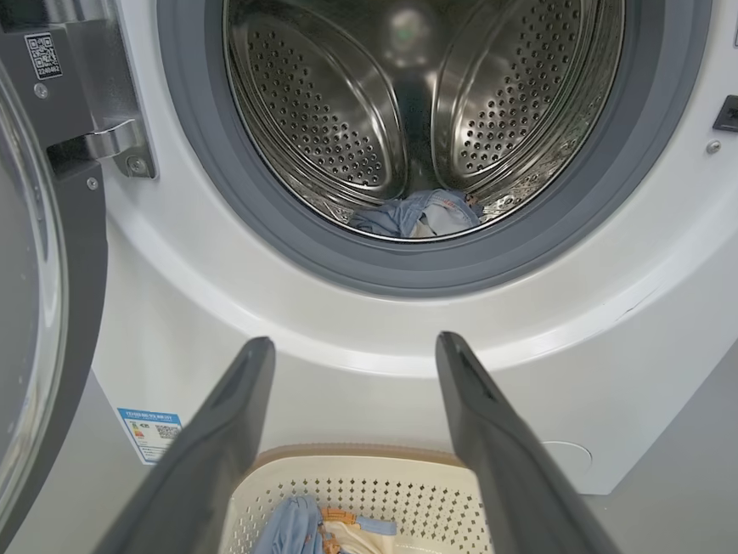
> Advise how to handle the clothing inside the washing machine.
Pinch a fold of the fabric firmly and draw it out slowly through the opening so it doesn't snag.
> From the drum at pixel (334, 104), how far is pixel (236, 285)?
About 315 millimeters.
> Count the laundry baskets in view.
There is one laundry basket.
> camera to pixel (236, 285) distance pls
About 339 millimeters.
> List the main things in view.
A front-loading washing machine with its door open, some clothes, a cream laundry basket and two dark gripper fingers are in view.
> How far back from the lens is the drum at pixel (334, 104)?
About 542 millimeters.
